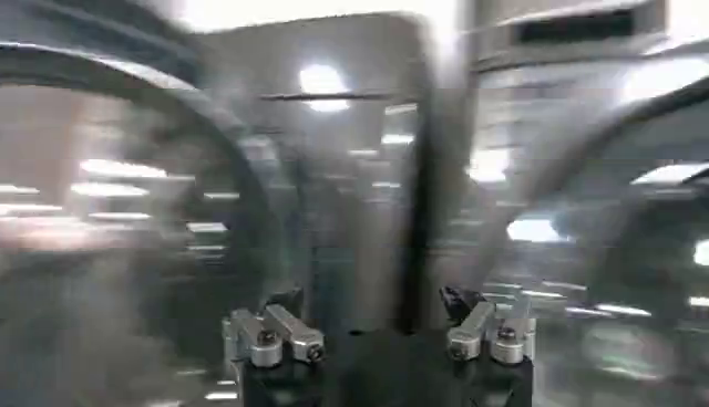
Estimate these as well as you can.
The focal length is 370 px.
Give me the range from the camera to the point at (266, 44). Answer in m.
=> Approximately 0.626 meters.
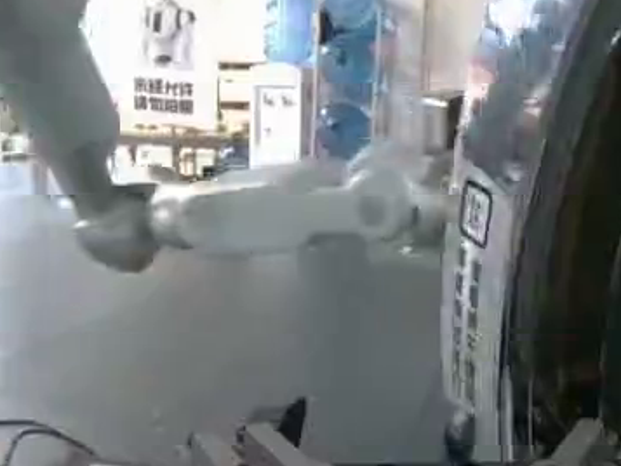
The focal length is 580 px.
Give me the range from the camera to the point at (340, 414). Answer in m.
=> Approximately 1.169 meters.
